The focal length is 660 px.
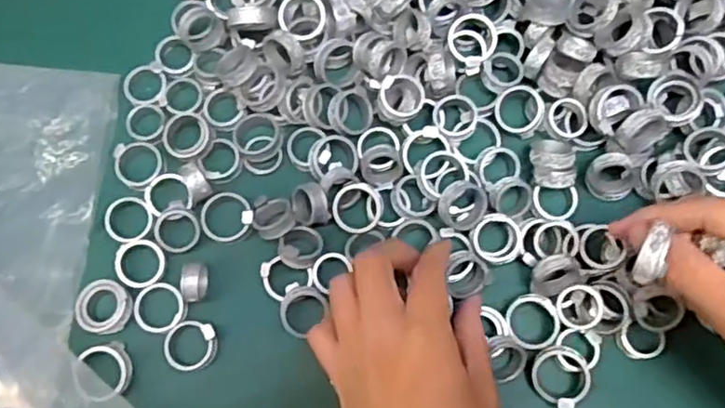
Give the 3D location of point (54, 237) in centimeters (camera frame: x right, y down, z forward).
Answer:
(-16.9, 1.8, 35.9)

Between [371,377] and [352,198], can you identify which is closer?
[371,377]

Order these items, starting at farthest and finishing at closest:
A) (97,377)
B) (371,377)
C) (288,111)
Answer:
(288,111), (97,377), (371,377)

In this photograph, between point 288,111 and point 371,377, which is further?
point 288,111

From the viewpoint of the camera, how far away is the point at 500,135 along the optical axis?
1.201 ft

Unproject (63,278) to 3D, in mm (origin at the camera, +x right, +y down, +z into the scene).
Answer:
(-161, 40, 352)

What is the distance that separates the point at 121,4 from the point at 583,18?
0.325 metres

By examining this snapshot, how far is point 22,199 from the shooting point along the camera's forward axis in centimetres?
36.6

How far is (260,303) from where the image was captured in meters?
0.364

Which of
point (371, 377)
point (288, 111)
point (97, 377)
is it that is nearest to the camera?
point (371, 377)

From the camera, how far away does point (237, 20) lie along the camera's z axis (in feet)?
1.172

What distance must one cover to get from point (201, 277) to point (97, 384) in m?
0.072

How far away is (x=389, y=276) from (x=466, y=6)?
0.167 meters

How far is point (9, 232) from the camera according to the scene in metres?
0.361

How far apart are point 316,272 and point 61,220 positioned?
146mm

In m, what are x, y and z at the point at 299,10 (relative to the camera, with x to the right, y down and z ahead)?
(-0.036, -0.110, 0.371)

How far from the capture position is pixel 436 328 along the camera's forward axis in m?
0.270

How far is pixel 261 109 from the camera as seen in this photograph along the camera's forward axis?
0.366 metres

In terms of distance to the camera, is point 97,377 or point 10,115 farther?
point 10,115

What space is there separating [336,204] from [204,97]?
102 mm

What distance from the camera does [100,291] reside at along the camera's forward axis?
34.8 centimetres

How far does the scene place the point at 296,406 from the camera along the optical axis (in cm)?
35.3
